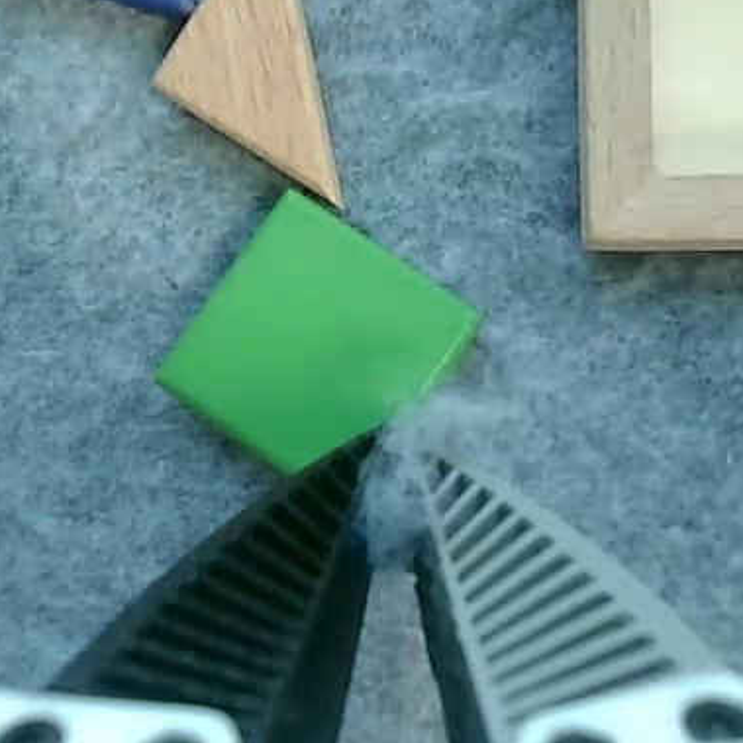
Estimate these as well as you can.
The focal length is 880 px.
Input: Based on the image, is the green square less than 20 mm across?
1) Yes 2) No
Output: 2
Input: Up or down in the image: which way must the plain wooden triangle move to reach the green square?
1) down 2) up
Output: 1
